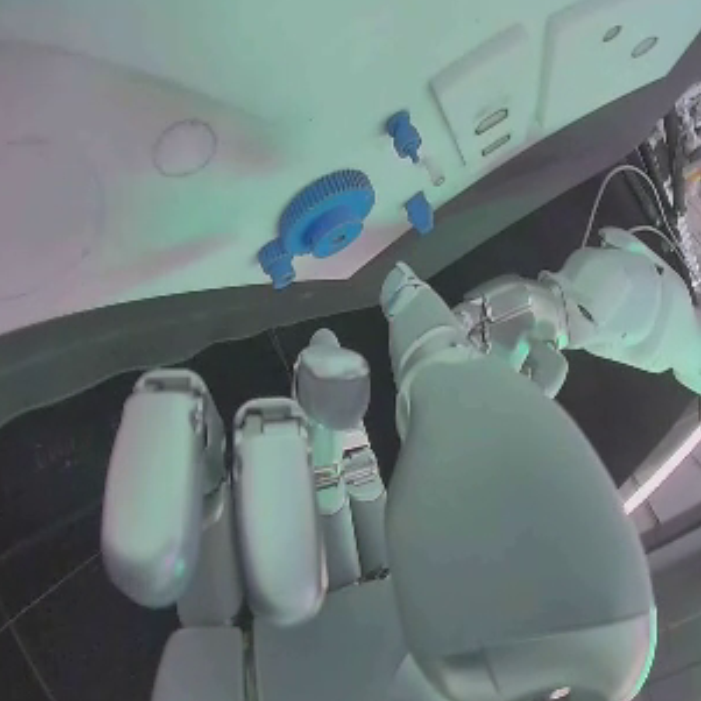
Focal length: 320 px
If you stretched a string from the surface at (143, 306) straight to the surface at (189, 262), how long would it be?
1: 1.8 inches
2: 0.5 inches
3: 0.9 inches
1
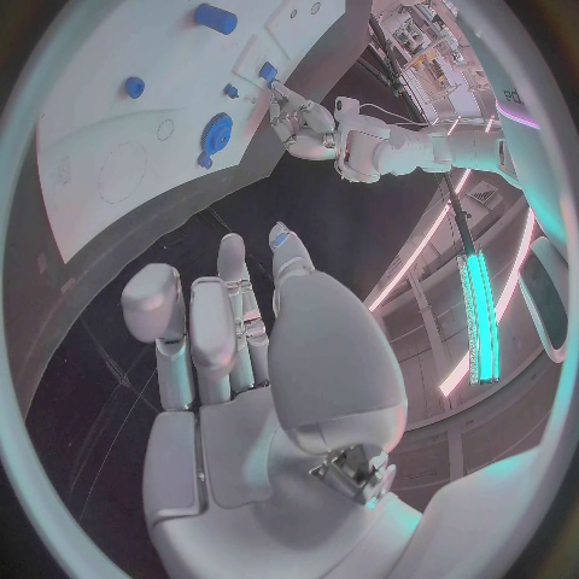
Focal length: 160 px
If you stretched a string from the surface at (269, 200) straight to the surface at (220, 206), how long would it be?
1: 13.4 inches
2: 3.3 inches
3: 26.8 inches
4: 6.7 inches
1
